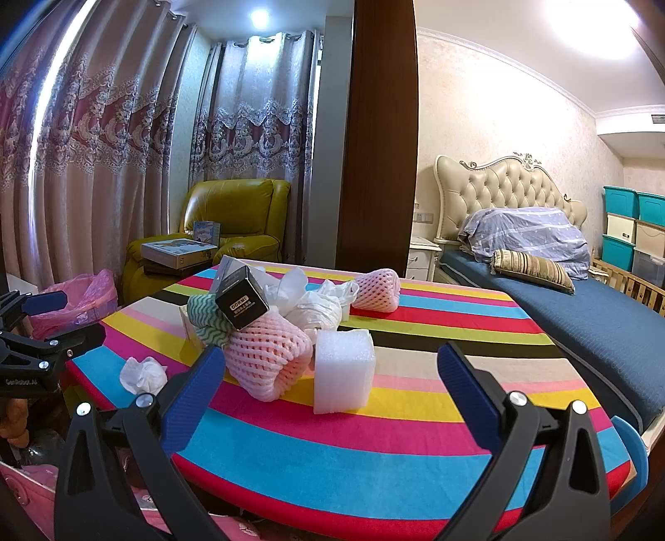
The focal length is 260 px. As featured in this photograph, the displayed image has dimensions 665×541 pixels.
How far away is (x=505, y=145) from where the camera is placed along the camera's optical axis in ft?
5.593

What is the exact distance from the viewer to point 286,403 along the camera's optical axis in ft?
0.740

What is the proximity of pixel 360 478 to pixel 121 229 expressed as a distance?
5.814 ft

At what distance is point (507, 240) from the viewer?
4.702 feet

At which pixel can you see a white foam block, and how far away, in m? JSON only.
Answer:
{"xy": [343, 368], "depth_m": 0.204}

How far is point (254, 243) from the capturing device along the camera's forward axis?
127.7cm

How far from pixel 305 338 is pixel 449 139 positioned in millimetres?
2197

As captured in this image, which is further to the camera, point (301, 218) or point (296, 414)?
point (301, 218)

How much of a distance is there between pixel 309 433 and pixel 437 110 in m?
2.355

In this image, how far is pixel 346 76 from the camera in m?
1.401

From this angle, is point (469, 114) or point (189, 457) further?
point (469, 114)

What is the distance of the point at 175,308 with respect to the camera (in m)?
0.384

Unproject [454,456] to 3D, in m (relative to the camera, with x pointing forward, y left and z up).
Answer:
(0.158, -0.104, -0.156)

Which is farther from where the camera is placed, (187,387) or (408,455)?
(408,455)

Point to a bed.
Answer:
(582, 308)

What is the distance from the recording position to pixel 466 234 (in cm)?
167.3

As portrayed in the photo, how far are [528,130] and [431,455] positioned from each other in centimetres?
280.5

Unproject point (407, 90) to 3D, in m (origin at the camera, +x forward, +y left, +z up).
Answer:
(0.742, -0.276, 0.680)

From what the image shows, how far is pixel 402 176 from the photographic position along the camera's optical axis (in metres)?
0.834
